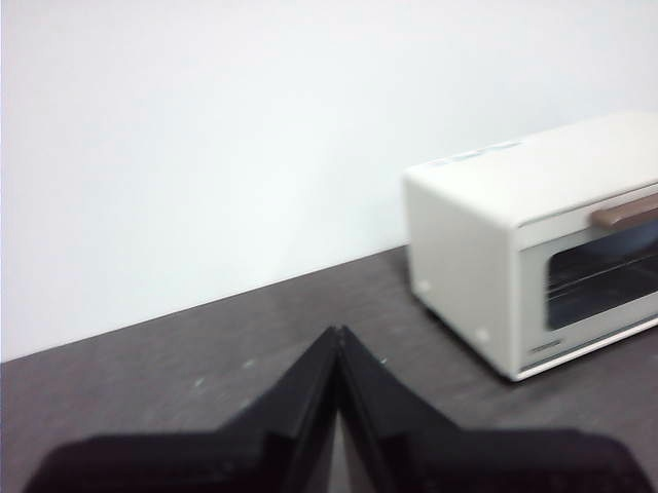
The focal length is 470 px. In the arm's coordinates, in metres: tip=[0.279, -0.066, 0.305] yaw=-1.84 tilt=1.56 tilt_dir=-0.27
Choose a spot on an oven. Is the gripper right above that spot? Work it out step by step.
Oven: pixel (514, 236)
Spot straight below the gripper: below the image
Gap right in the image: about 0.140 m
Gap up in the image: about 0.277 m
Image right, in the arm's axes = (cos(yaw), sin(yaw)) = (cos(-1.84), sin(-1.84)) = (-0.266, -0.964)
Image up, in the arm's axes = (-sin(yaw), cos(yaw)) = (0.964, -0.266)
Move = gap right * image right + gap up * image up = 0.140 * (-0.266, -0.964) + 0.277 * (0.964, -0.266) = (0.230, -0.209) m
New position = tip + move = (0.279, -0.066) + (0.230, -0.209) = (0.509, -0.275) m
Length of the move = sqrt(0.230^2 + (-0.209)^2) = 0.311 m
Lined up (within 0.02 m)? 0.311 >= 0.02, so no
